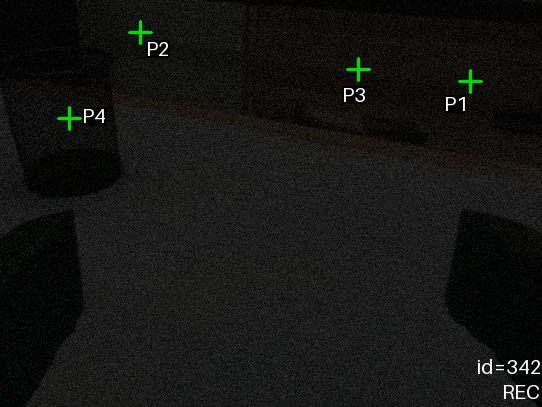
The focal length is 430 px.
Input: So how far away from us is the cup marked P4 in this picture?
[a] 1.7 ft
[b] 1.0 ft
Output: b
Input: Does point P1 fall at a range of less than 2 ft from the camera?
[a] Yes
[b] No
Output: b
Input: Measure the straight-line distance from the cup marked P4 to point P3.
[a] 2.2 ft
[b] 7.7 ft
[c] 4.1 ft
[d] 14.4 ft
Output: c
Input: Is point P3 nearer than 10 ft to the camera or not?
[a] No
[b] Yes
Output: b
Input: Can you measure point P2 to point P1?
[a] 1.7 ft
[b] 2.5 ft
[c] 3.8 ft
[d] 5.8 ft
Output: c
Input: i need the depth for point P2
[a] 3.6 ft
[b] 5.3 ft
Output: b
